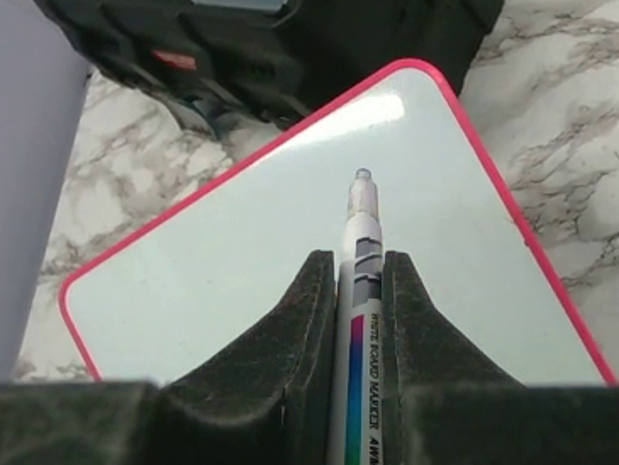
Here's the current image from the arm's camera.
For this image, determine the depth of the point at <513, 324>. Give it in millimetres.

396

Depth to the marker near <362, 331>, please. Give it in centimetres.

12.5

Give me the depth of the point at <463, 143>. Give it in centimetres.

39.1

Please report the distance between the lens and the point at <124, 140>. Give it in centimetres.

87.0

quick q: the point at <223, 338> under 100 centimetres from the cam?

Yep

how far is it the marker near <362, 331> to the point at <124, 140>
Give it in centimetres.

79.4

